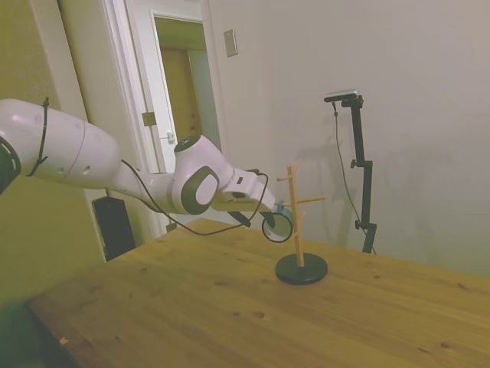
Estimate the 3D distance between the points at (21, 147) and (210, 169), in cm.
34.3
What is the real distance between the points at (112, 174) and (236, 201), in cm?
34.8
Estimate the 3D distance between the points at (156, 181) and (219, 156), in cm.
15.7
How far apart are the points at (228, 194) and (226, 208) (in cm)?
11.7
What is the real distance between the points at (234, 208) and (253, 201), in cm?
8.7
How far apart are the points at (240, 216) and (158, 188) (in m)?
0.281
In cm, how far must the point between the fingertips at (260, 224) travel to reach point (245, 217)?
5.0
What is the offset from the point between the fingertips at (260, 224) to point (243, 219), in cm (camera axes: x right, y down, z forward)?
-5.2, -1.4, -0.1
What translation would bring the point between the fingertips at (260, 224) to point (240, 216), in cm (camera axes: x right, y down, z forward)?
-5.9, -2.3, -0.8
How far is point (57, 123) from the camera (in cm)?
43.4
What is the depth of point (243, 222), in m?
0.885
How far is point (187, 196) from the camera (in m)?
0.619
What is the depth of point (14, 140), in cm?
39.7
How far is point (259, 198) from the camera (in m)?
0.719
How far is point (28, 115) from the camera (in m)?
0.411
